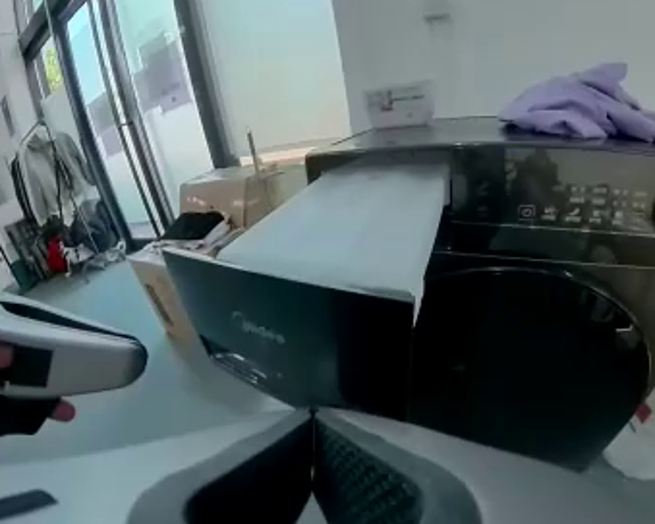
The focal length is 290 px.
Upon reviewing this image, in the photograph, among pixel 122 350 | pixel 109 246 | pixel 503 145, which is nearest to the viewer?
pixel 122 350

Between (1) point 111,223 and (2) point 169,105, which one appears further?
(1) point 111,223

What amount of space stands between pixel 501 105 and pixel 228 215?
3.926 ft

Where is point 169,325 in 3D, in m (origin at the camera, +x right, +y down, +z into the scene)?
(-0.792, 0.317, 1.320)

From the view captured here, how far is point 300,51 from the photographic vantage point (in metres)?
1.258

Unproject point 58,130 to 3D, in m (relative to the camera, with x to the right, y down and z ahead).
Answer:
(-2.662, -1.339, 2.115)

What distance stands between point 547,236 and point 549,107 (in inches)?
6.37

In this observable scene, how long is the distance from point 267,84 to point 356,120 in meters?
0.669

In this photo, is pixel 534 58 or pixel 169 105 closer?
pixel 534 58

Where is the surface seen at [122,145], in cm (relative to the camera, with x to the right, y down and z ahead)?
(-162.9, -94.1, 194.6)

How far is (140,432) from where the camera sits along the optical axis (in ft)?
2.937

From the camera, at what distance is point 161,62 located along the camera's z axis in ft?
5.061

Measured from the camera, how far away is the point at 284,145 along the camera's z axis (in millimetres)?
1559

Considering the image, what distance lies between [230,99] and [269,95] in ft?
0.898

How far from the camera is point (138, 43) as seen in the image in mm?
1524

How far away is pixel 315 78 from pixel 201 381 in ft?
4.906

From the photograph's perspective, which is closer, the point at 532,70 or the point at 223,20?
the point at 532,70

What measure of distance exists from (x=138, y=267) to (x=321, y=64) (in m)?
1.296

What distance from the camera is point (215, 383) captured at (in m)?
1.078

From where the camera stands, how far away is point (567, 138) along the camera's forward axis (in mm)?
266

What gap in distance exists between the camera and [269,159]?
1.635 metres

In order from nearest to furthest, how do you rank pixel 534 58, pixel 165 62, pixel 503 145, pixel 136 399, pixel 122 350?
pixel 122 350 < pixel 503 145 < pixel 534 58 < pixel 136 399 < pixel 165 62

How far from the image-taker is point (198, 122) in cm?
168.1
